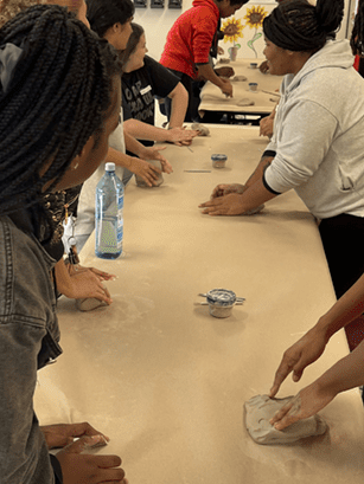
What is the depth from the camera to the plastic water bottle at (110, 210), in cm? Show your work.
Edges: (111, 162), (108, 259)
Real size across the view: about 26.0 cm
Size in pixels = sqrt((111 - 108)^2 + (259 - 162)^2) = 97 px
Focal length: about 680 px
Depth = focal length * real size / size in pixels = 680 * 26.0 / 97 = 182.3 cm
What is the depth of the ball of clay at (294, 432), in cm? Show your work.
Edges: (244, 421), (325, 421)
Real size across the view: about 13.2 cm
Size in pixels = 325 - 244 = 81 px
Depth = focal length * real size / size in pixels = 680 * 13.2 / 81 = 110.8 cm
